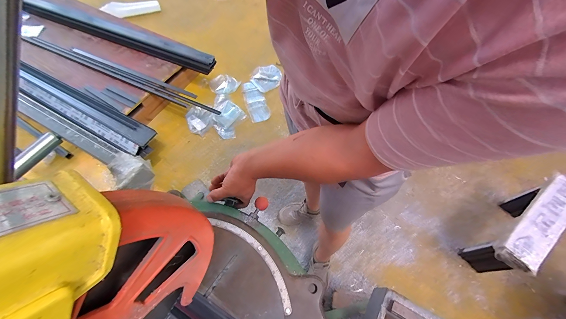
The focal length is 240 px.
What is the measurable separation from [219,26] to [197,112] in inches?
33.44

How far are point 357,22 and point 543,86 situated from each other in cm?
15.2

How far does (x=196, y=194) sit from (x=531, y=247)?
4.641 ft

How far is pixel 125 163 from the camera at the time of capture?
55.0cm

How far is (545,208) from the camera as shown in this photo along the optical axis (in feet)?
3.135

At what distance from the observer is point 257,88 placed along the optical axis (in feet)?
5.594

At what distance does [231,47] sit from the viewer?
6.111 feet

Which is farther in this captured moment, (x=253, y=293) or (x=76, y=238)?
(x=253, y=293)

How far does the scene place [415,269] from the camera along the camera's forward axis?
1148 millimetres

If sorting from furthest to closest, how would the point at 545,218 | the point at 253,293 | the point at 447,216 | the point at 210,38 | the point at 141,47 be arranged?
the point at 210,38 → the point at 141,47 → the point at 447,216 → the point at 545,218 → the point at 253,293

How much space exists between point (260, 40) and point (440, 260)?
73.23 inches

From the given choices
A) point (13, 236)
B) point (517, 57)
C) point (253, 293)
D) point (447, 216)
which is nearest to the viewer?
point (13, 236)

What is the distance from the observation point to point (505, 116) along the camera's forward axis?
0.513 ft

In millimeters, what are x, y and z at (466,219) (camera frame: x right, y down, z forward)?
(936, 308, 1225)

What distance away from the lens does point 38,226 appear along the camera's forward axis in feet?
0.320

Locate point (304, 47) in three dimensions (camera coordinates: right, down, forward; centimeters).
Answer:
(3.0, -15.5, 33.3)

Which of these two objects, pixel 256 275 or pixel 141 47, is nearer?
pixel 256 275

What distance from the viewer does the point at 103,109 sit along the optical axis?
129.1 cm

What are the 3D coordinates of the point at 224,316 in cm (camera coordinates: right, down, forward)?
(-9.9, 26.5, 40.7)

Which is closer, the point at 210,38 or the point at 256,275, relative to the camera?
the point at 256,275

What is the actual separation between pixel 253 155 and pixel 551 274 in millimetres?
1592

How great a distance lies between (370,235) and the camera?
1.230m

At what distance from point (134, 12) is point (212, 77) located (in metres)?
1.010
